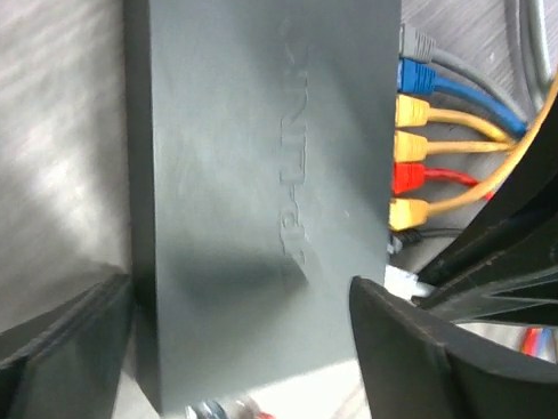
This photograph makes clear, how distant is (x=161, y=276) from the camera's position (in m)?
0.129

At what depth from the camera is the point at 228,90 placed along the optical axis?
13.5 cm

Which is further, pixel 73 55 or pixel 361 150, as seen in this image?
pixel 361 150

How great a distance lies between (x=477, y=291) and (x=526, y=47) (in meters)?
0.164

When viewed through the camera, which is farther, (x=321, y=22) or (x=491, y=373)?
(x=321, y=22)

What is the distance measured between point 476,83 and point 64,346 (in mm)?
228

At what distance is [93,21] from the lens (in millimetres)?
135

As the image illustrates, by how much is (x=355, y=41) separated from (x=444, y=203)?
0.097 metres

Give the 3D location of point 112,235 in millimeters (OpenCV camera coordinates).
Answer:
(-55, 9, 144)

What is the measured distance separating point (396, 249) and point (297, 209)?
76 mm

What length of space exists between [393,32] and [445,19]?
73 millimetres

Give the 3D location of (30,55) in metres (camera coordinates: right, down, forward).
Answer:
(-0.072, -0.044, 0.126)

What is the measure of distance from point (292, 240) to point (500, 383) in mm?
96

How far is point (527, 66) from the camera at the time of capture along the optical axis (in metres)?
0.273

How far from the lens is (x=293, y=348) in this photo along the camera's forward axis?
6.32 inches

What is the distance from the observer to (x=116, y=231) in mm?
145

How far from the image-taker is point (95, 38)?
5.33 inches

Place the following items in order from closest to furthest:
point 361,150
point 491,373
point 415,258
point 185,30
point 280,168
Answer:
1. point 491,373
2. point 185,30
3. point 280,168
4. point 361,150
5. point 415,258

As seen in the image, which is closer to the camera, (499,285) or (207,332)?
(207,332)

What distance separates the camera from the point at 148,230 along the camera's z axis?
0.131m

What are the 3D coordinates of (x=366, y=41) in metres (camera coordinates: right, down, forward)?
(0.031, -0.060, 0.165)

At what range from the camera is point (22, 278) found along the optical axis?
130 mm

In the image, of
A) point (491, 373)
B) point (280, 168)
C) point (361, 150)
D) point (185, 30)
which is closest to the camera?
point (491, 373)
